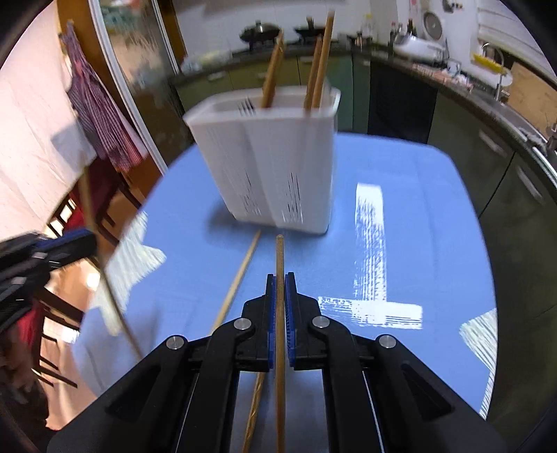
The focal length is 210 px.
> closer one? the blue desk at (417, 227) / point (428, 107)
blue desk at (417, 227)
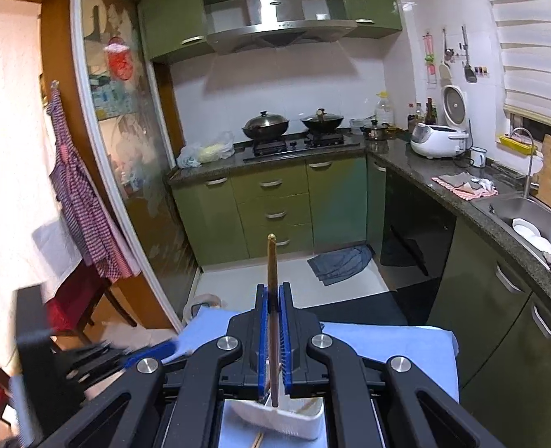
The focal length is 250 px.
> closer one? point (81, 351) / the holder at (283, 419)
point (81, 351)
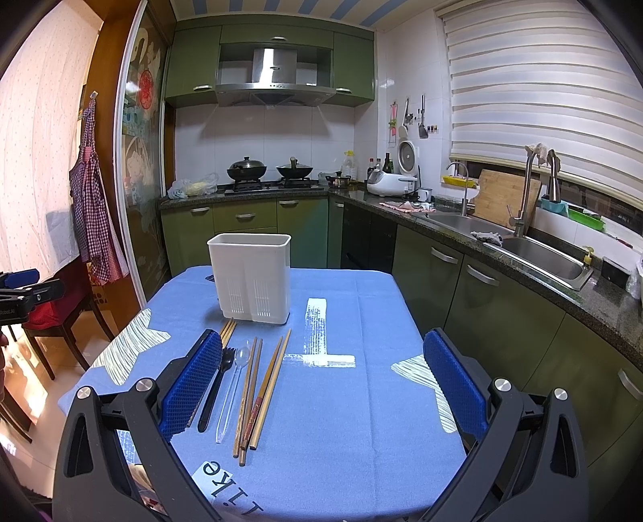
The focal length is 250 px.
> closer one? point (379, 434) / the white utensil holder at (252, 276)
point (379, 434)
